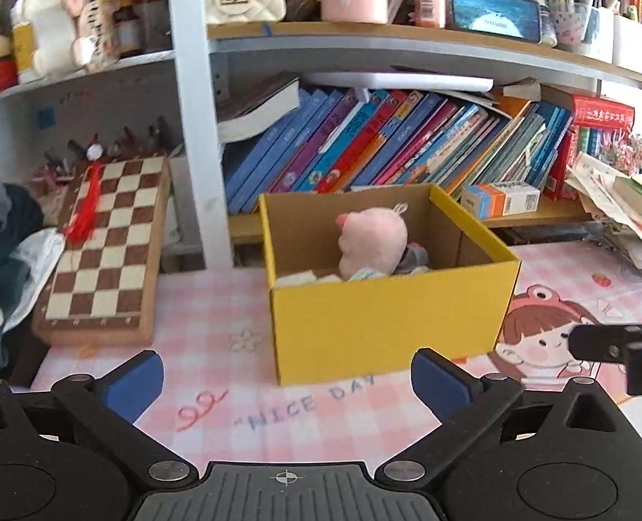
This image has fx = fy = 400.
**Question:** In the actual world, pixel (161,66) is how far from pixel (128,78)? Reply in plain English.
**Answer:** 7.2 cm or so.

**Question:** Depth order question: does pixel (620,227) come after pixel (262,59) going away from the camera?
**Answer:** No.

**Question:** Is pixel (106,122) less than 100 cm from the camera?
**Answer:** Yes.

